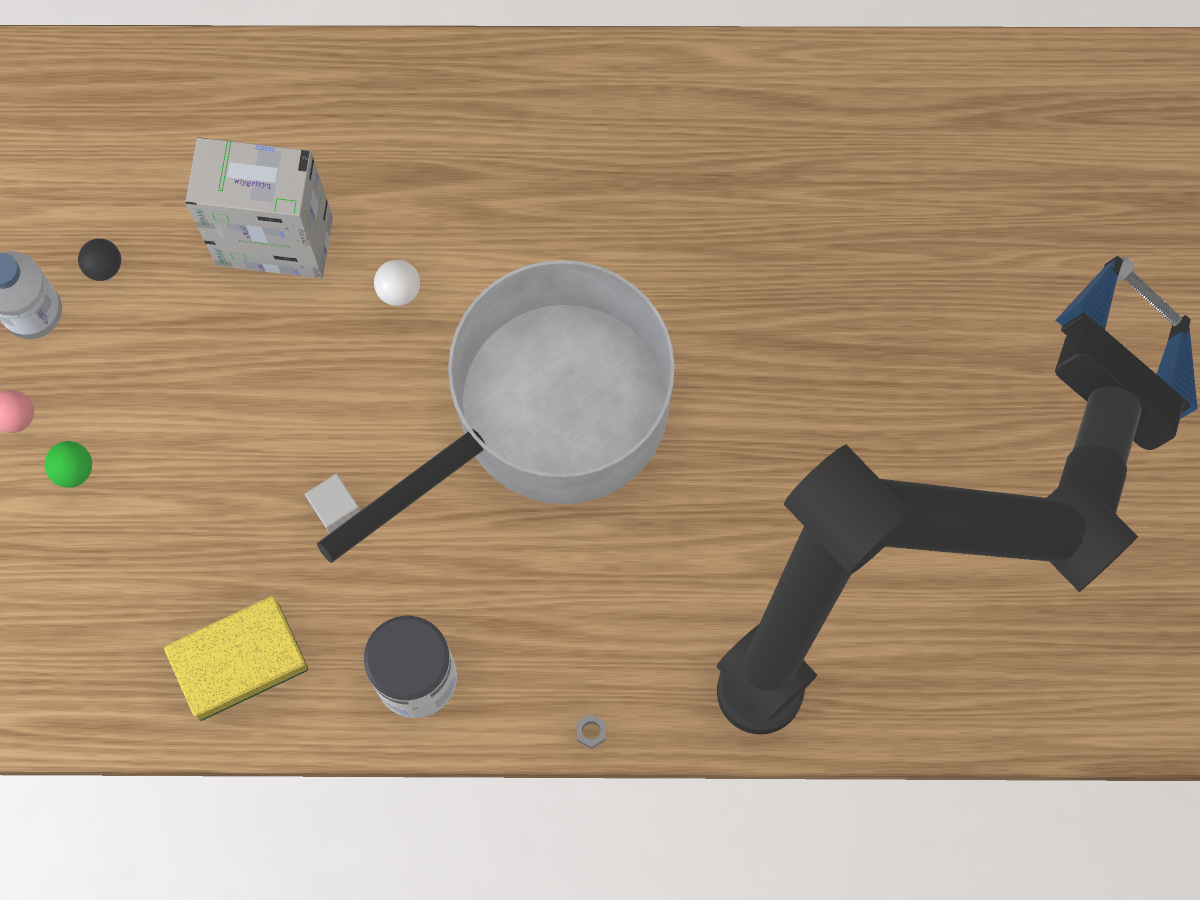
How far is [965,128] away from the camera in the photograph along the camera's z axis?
7.805 feet

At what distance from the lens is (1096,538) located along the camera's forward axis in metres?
1.775

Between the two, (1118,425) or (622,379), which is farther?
(622,379)

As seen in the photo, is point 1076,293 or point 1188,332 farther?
point 1076,293

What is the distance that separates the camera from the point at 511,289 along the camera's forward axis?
2.258 m

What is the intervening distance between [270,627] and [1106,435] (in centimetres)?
79.1

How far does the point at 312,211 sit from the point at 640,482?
387 millimetres

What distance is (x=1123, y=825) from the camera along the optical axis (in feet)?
9.302

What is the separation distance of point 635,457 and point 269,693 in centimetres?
39.4

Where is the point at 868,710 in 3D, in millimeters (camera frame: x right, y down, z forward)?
(241, 234, 2239)

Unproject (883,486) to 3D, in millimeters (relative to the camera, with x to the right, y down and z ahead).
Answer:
(187, 24, 1641)

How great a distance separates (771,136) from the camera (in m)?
2.379

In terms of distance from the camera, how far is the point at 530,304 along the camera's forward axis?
231.7cm

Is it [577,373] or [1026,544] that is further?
[577,373]

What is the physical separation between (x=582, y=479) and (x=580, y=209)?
0.304 metres

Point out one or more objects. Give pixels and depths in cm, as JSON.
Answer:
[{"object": "sponge", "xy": [235, 658], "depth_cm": 222.4}, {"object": "block", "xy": [332, 503], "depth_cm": 226.0}]

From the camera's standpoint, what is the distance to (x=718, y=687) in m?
2.214

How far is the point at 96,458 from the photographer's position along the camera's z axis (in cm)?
230.5
